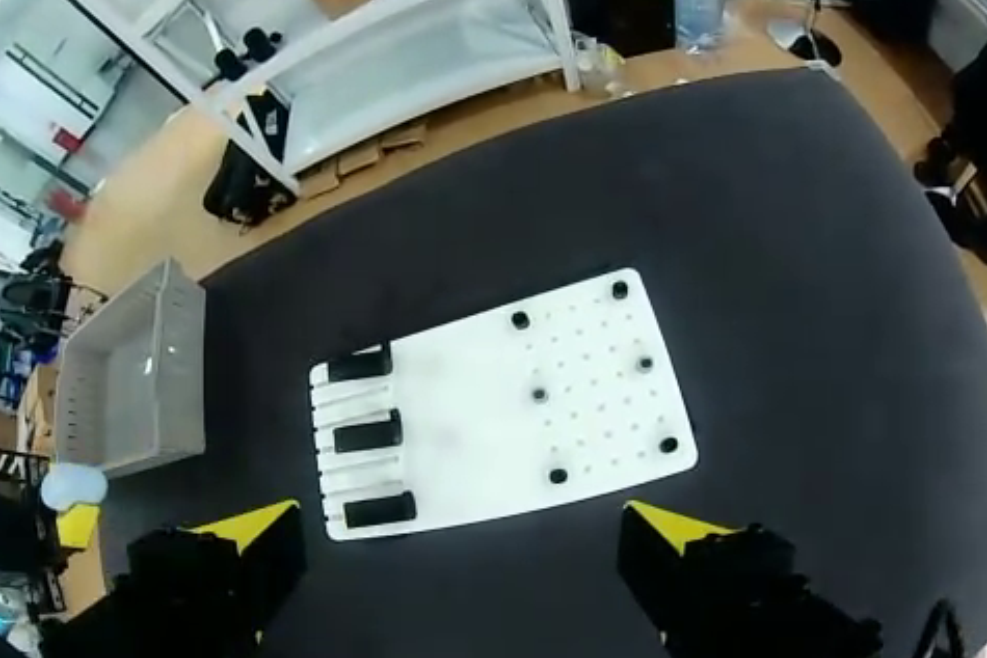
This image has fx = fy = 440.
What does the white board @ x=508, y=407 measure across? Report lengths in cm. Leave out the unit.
15.7
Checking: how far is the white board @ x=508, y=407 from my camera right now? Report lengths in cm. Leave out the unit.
32.5
